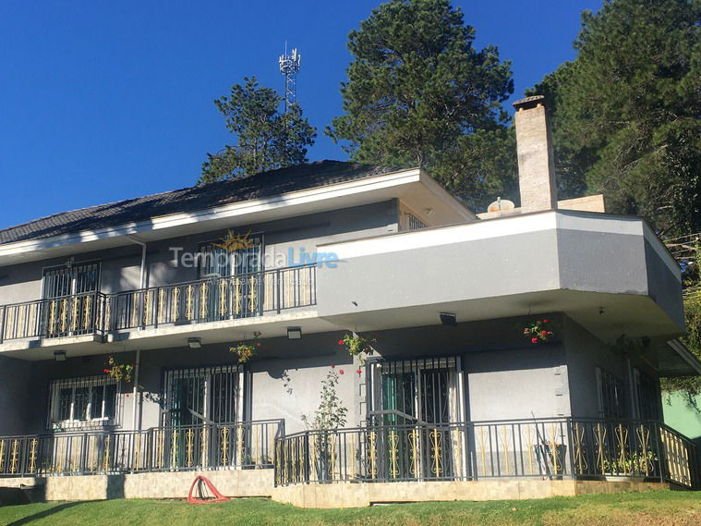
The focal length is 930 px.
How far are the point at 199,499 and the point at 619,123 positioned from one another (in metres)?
27.2

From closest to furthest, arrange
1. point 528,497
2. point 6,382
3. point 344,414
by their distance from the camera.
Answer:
1. point 528,497
2. point 344,414
3. point 6,382

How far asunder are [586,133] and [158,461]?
26.0 metres

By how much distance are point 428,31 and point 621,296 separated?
96.0 ft

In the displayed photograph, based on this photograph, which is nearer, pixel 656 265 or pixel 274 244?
pixel 656 265

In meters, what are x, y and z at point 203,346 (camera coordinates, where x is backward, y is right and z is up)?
(-20.18, -3.21, -1.82)

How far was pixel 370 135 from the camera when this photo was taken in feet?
139

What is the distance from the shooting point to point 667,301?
17.2m

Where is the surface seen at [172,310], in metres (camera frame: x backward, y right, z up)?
(-20.03, -3.88, -1.03)

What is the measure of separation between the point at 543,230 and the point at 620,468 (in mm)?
4090

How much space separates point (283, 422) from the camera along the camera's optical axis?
713 inches

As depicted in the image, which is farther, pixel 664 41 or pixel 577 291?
pixel 664 41

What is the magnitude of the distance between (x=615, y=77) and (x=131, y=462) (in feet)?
92.1

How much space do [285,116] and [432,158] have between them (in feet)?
35.3

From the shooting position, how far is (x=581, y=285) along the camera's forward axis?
603 inches

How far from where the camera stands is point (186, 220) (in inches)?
786

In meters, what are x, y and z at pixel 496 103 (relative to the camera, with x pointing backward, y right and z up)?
(-42.65, 6.50, 7.18)

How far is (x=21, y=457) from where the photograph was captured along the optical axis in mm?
20626

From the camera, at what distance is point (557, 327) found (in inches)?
649

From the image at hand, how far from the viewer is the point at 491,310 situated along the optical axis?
16.6 meters

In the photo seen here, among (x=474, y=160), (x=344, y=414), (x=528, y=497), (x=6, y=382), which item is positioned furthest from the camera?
(x=474, y=160)

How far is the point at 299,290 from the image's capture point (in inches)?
726
